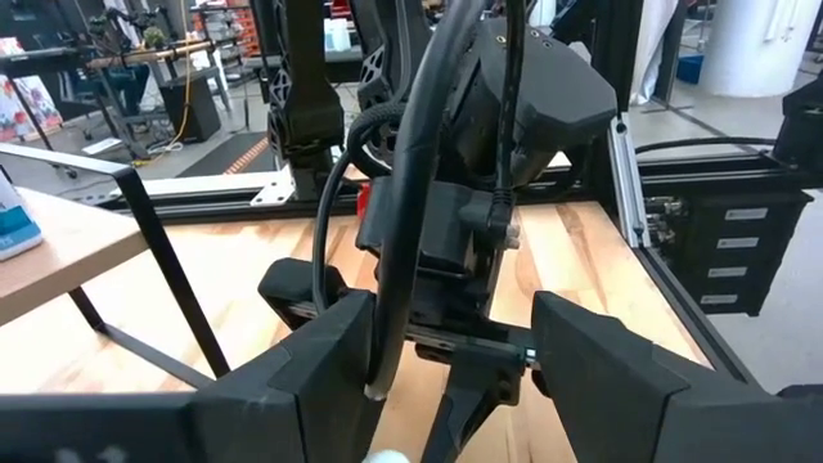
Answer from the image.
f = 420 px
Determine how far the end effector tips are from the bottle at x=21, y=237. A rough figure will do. Approx. 232 millimeters.
